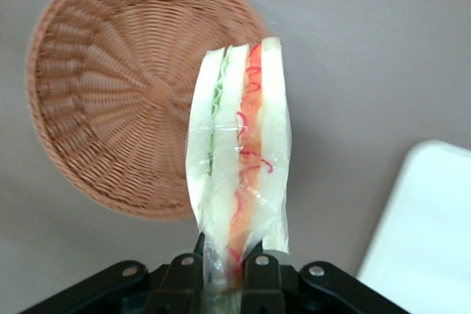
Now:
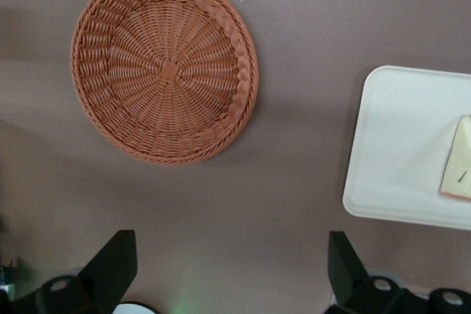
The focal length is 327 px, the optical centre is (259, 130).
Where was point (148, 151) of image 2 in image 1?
[108, 192]
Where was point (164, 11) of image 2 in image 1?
[171, 15]
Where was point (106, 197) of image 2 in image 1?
[40, 236]
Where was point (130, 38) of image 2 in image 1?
[119, 39]
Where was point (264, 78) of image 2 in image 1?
hidden
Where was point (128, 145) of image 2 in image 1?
[82, 179]
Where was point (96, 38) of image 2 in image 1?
[72, 29]
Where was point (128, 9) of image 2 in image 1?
[125, 2]
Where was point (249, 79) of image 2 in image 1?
hidden
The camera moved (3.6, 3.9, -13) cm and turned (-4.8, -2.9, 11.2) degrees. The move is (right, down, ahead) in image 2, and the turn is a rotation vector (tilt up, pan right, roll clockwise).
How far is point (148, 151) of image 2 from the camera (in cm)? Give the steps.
Same point in image 1: (108, 192)
Lens distortion: small
Corrected for the turn = (108, 192) rotated by (4.8, 2.9, -11.2) degrees = (141, 189)
Shift in y = 189 − 151 = 38 px
Pixels from centre = 189 − 130 = 59 px
Depth = (focal length × move down − pixels from centre × move ahead) / shift = (327 × 3.9 − 59 × (-13)) / 38 = (1275.3 − (-767)) / 38 = 2042.3 / 38 = 53.7 cm
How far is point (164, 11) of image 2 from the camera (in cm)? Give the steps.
Same point in image 1: (171, 15)
Lens distortion: small
Corrected for the turn = (171, 15) rotated by (4.8, 2.9, -11.2) degrees = (162, 4)
Shift in y = 4 − 11 = -7 px, too small to triangulate
Depth by eye ≈ 50.6 cm
